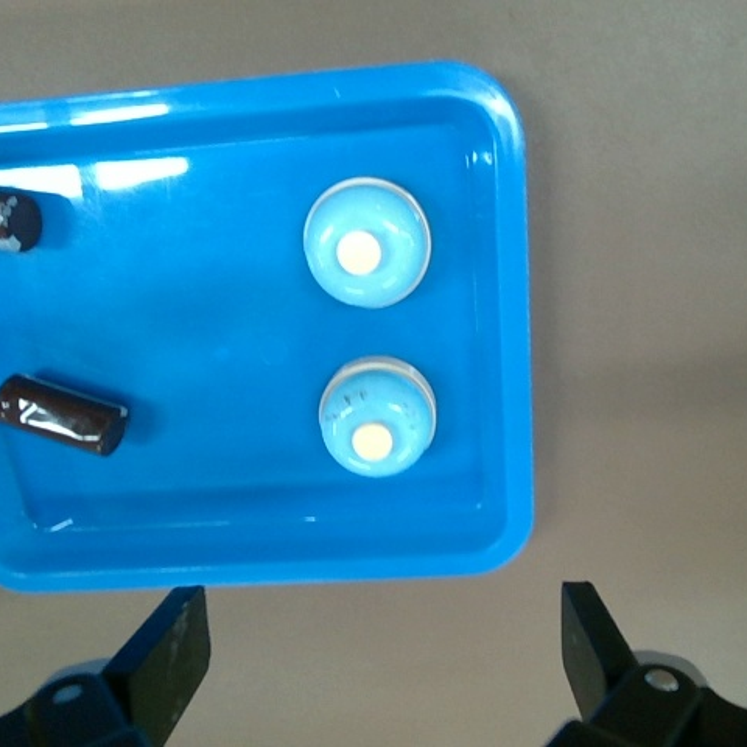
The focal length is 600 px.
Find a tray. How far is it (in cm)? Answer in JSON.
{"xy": [203, 321], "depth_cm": 33.0}
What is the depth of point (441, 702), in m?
0.41
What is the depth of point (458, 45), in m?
0.29
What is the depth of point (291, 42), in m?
0.29
